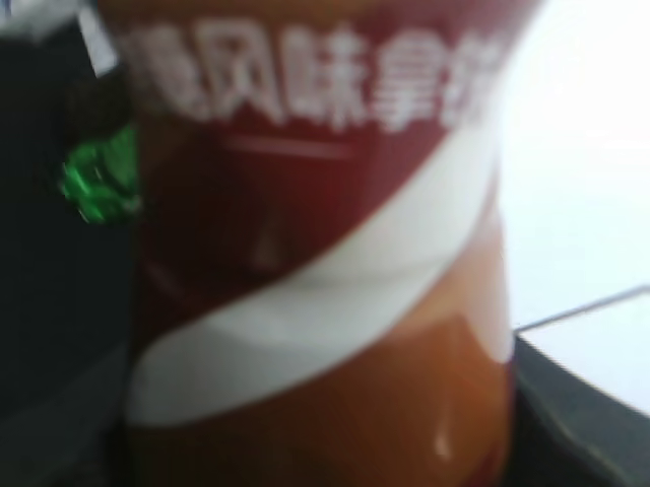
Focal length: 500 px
[INFO] point 93,289 distance from lens: 0.387 meters
[INFO] viewer distance to point 115,335: 0.391 meters
[INFO] point 35,275 vs point 636,221 farther: point 636,221
